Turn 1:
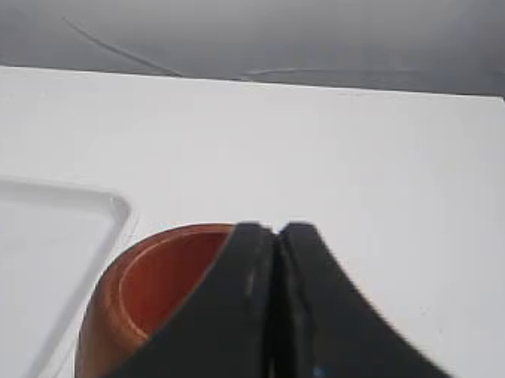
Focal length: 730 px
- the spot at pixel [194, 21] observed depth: 0.769m.
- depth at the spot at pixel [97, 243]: 0.475m.
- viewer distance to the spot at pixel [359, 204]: 0.537m.
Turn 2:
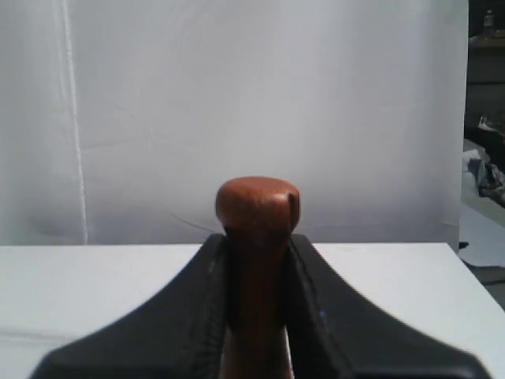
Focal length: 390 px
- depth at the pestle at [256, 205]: 0.107m.
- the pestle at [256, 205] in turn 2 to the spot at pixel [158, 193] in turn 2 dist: 0.595m.
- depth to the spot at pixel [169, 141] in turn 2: 0.650m.
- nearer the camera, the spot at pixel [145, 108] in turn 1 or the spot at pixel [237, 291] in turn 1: The spot at pixel [237, 291] in turn 1.
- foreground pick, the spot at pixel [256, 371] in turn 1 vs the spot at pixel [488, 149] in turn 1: The spot at pixel [256, 371] in turn 1.
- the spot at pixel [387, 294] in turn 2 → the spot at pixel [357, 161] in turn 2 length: 0.240m.
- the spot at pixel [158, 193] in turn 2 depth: 0.678m.
